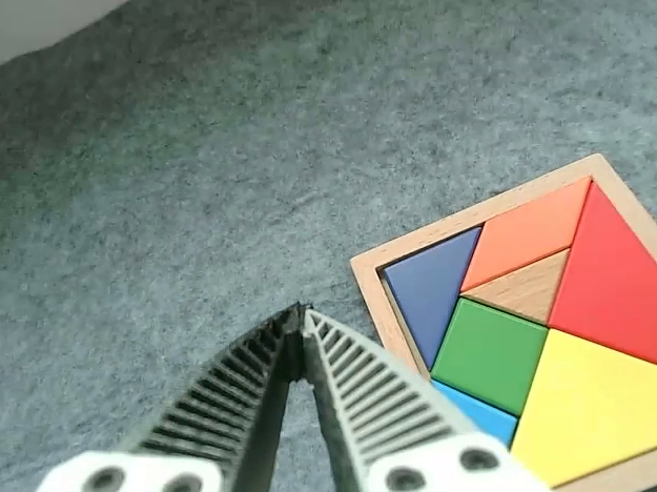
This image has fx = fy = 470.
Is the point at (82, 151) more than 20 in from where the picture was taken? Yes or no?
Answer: no
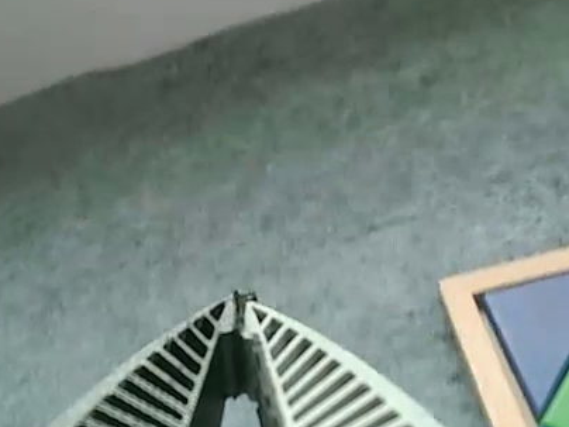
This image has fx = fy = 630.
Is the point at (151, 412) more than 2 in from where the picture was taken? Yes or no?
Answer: yes
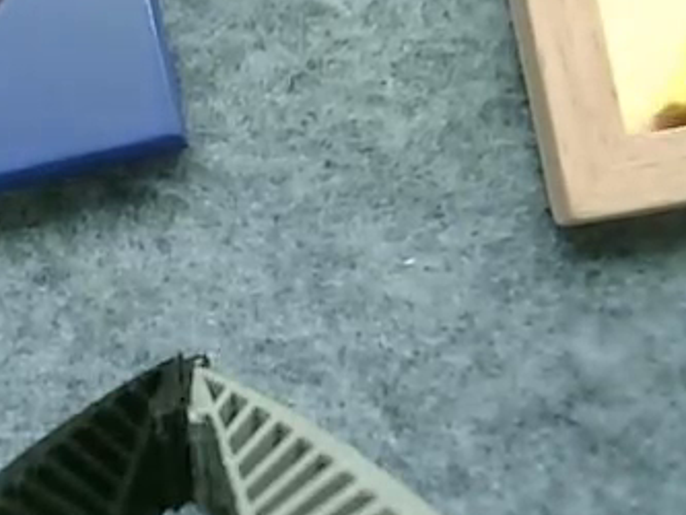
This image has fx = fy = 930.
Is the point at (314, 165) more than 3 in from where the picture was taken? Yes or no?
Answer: yes
